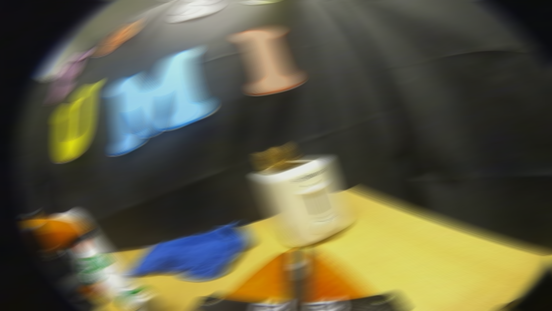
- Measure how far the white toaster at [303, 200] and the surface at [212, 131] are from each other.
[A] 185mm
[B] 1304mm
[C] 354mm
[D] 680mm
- C
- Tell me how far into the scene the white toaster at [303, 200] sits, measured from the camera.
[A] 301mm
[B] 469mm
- A
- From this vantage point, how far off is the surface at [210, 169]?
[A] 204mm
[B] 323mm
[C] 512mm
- C
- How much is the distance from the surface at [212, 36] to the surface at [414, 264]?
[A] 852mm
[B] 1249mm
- A
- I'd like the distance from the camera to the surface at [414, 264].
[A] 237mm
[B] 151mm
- B
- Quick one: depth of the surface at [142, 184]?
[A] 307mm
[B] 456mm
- B
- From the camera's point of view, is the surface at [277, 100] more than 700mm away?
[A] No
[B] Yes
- A
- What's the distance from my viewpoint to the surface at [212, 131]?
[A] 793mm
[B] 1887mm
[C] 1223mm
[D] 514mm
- D
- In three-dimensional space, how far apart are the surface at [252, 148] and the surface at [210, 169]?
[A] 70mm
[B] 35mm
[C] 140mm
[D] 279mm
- C
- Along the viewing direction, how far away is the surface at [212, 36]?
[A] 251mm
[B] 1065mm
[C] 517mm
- C
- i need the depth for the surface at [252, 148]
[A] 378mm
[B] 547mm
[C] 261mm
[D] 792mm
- B
